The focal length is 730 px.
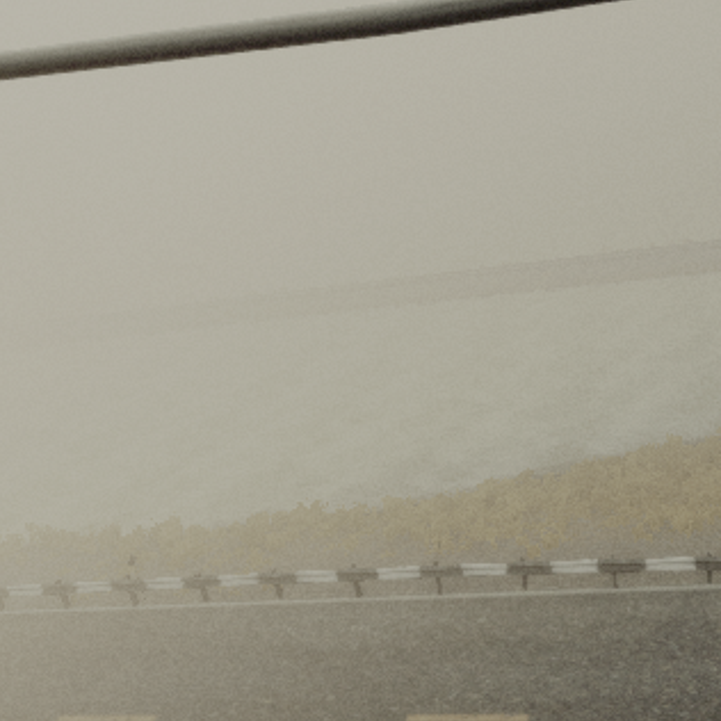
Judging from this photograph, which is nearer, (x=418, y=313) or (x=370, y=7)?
(x=370, y=7)

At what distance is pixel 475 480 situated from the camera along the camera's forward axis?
896 inches

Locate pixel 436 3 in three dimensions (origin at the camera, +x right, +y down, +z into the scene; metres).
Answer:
(0.20, -0.92, 1.82)

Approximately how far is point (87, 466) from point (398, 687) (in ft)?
70.1

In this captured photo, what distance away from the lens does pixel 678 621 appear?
1414 cm

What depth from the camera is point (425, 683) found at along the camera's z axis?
14437 millimetres

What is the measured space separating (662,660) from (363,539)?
29.8 ft

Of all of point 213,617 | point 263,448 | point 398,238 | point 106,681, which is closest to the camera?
point 106,681

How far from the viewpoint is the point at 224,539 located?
73.8ft

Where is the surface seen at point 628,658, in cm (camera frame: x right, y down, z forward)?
(515, 564, 1358)

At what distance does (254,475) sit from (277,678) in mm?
12299

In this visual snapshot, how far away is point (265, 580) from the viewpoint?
18.2 metres

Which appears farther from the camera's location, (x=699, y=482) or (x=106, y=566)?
(x=106, y=566)

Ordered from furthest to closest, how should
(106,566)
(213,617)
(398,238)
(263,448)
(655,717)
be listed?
(398,238) > (263,448) > (106,566) > (213,617) > (655,717)

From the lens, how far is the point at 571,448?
76.6 ft

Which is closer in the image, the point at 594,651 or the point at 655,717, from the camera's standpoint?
the point at 655,717
